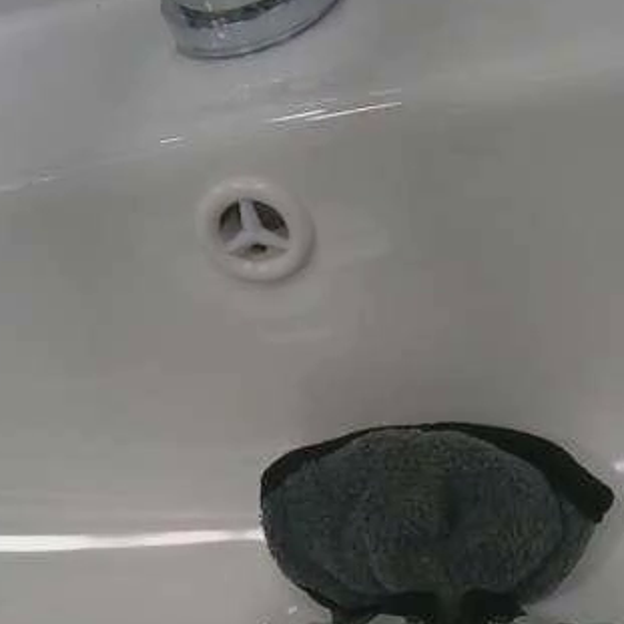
**I'd like to know the width of the drain.**
The drain has a width of 1.1 in.

**How far into the scene is the drain, counting from the camera?**
The camera's distance to the drain comes out to 7.2 in.

